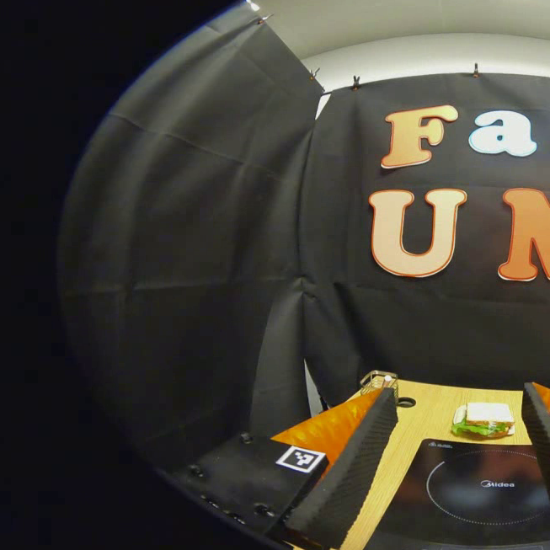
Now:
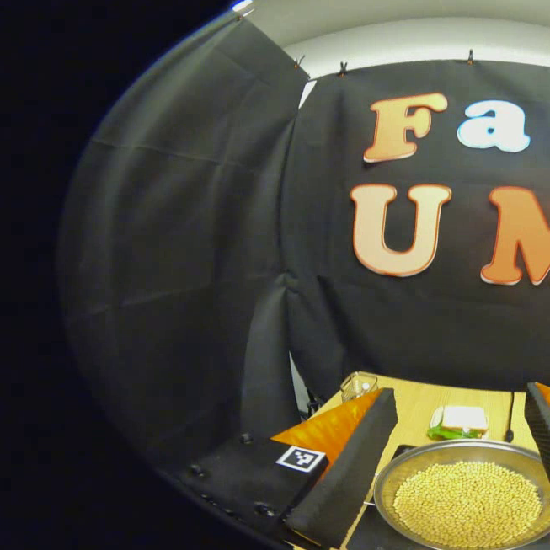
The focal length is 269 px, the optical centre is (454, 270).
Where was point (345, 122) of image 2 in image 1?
[361, 132]
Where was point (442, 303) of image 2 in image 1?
[461, 302]
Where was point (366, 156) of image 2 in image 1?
[384, 163]
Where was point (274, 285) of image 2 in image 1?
[291, 289]
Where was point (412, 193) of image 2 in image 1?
[429, 197]
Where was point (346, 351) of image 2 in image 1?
[362, 358]
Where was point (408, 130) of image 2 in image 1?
[423, 139]
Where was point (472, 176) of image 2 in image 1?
[485, 179]
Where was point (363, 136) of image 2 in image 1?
[379, 145]
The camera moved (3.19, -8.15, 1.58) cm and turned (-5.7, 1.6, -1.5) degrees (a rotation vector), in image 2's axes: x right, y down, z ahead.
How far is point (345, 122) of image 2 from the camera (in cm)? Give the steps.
In image 1: (361, 132)
Lens distortion: too large to triangulate
Estimated depth ≈ 77.4 cm
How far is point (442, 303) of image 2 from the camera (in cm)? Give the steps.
In image 1: (461, 302)
Lens distortion: small
With the camera's turn undone = (461, 302) rotated by (5.7, -1.6, 1.5) degrees = (453, 275)
Parallax in y = 275 - 303 = -28 px
Pixels from centre = 275 - 270 = 5 px
Depth = (focal length × move down - pixels from centre × move ahead) / parallax = (269 × (-8.15) - 5 × 1.58) / (-28) = (-2192.35 - 7.9) / (-28) = -2200.25 / (-28) = 78.6 cm
